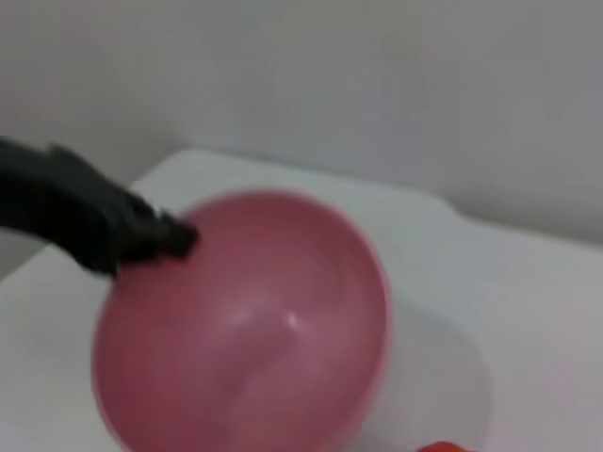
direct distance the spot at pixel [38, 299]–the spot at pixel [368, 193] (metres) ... 0.35
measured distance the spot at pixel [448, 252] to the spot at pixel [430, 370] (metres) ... 0.11
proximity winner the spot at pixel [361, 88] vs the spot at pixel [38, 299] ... spot at pixel [361, 88]
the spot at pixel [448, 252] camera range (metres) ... 0.46
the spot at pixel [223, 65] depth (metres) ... 0.58
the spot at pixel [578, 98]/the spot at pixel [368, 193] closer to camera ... spot at pixel [578, 98]
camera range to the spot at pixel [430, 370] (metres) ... 0.38
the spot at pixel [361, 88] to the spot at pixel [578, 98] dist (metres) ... 0.18
